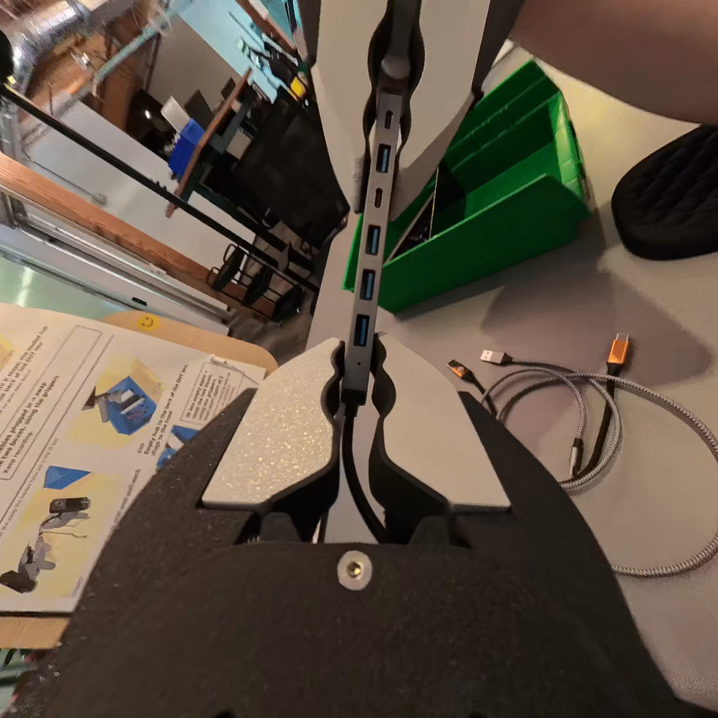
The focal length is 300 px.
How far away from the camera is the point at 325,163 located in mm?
1447

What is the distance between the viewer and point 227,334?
439.6 centimetres

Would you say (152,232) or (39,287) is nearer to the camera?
(39,287)

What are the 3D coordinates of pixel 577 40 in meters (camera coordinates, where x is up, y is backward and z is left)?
(0.212, -0.201, -0.146)

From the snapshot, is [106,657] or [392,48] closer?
[106,657]

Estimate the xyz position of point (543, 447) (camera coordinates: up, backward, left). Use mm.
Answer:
(-78, -267, -164)

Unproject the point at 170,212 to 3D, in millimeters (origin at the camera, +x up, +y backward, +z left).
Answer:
(1125, -2316, 1450)

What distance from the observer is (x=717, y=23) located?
0.182 meters

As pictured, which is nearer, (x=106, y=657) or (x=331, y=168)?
(x=106, y=657)

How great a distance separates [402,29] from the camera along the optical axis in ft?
0.467

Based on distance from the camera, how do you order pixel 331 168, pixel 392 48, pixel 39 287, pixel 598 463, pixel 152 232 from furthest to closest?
pixel 152 232, pixel 39 287, pixel 331 168, pixel 598 463, pixel 392 48

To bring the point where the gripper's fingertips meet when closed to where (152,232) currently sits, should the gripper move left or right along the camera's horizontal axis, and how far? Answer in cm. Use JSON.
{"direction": "left", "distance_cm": 306.3}

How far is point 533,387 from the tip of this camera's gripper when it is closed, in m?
0.231

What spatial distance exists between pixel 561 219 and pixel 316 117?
1.469 m

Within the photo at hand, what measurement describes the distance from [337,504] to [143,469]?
0.240m

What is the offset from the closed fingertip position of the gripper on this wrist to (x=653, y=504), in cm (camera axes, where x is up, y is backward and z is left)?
(-10.8, -6.2, -20.2)

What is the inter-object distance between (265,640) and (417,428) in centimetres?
5.3

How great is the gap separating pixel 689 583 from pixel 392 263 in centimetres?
36.5

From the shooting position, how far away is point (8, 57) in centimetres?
129.7

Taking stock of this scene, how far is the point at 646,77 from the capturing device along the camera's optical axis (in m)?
0.208

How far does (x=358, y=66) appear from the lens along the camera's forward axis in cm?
11.9

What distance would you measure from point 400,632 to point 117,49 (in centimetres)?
774.8

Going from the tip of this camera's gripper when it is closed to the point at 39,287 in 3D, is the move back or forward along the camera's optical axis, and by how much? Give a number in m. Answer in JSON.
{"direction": "forward", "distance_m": 3.129}

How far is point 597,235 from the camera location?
1.019 ft

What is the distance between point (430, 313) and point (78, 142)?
200.0 centimetres

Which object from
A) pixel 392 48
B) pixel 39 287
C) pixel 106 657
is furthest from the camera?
pixel 39 287

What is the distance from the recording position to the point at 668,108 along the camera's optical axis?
0.222 metres
